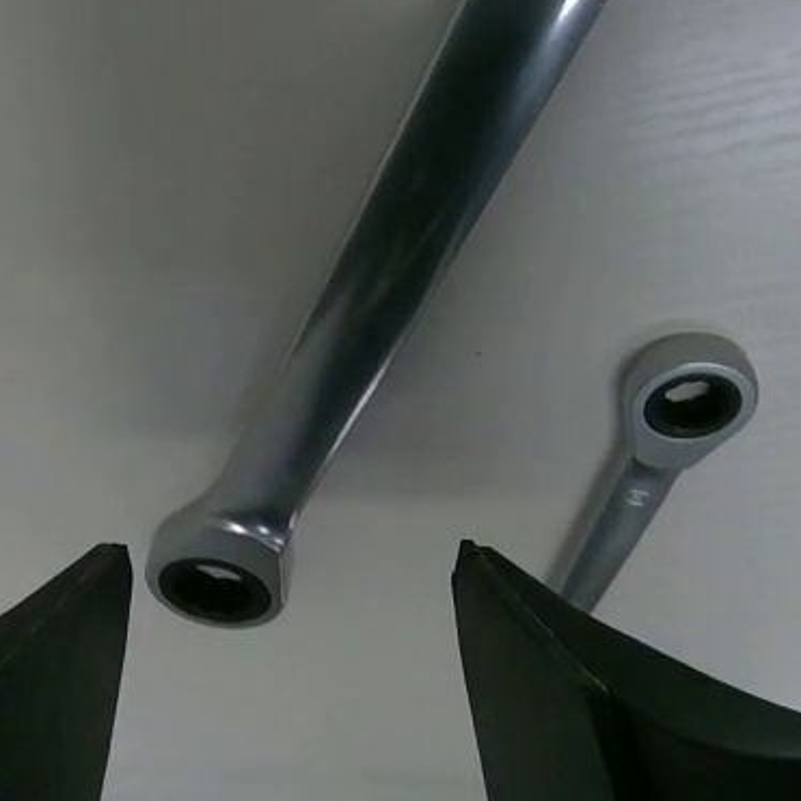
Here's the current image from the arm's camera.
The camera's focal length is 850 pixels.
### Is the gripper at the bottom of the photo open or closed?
Open

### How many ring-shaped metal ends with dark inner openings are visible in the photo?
Two

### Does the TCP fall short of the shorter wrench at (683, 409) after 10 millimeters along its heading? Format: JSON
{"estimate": true}

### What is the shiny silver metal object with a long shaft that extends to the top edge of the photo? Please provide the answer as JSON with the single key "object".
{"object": "wrench"}

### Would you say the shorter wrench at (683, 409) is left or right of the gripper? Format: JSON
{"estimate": "right"}

